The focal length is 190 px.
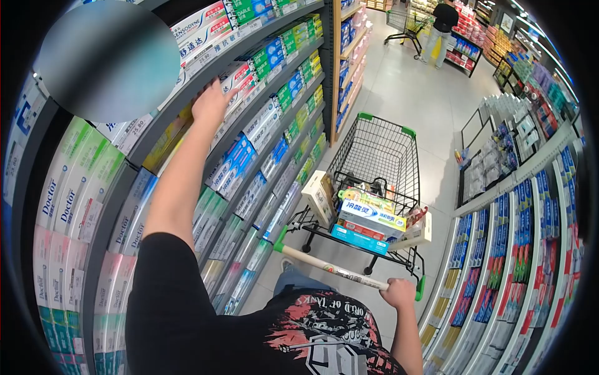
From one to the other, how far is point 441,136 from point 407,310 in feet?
6.946

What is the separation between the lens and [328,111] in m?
1.293

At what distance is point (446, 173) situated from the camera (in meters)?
1.450

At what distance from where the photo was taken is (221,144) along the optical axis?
54.4 centimetres

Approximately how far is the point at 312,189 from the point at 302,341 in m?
0.501

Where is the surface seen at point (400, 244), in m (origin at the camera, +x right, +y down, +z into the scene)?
(0.408, 0.200, 0.669)

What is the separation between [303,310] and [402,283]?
325 mm

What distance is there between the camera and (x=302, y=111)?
1008 mm

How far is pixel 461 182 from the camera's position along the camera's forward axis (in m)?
1.313

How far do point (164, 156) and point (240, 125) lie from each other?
0.280 meters

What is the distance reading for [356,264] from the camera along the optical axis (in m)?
1.301

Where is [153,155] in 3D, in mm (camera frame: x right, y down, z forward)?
(-375, -101, 385)

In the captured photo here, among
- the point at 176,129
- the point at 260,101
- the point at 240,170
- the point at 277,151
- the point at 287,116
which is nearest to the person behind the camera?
the point at 176,129

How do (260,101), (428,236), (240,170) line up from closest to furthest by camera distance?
(428,236)
(260,101)
(240,170)

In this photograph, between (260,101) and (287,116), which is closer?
(260,101)

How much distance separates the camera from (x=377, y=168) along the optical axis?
1120 mm

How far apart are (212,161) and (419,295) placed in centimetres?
77.9

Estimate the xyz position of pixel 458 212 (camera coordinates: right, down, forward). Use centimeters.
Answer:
(138.2, 15.6, 122.2)

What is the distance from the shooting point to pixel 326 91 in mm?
1142

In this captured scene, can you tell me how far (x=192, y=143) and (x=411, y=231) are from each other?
0.732m

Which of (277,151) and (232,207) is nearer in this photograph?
(232,207)

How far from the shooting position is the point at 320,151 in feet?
4.924
